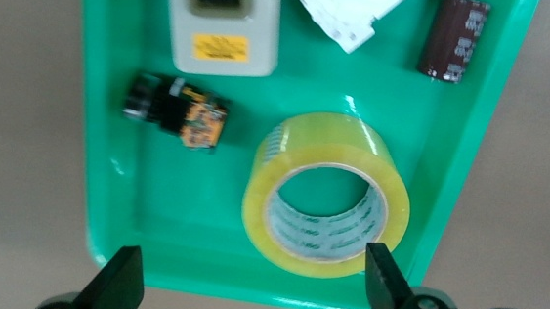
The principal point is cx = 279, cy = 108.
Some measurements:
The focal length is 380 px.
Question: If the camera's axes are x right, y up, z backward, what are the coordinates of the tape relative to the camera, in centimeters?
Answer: [2.4, -10.2, -28.2]

